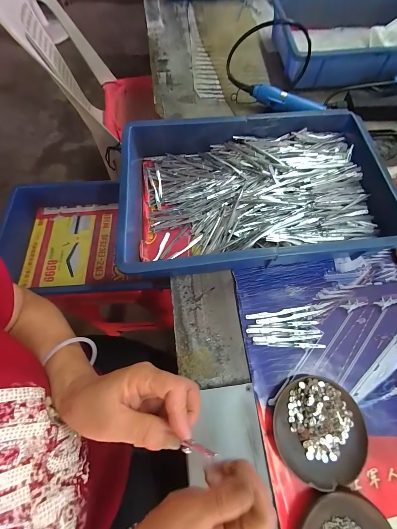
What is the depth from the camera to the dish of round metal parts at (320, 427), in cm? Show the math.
Edge pixels: (320, 376), (320, 491)
Real size parallel to the image plane: about 14.7 cm
Size in the image = 491 - 376 = 115 px
Focal length: about 220 px
Depth = focal length * real size / size in the image = 220 * 14.7 / 115 = 28.1 cm
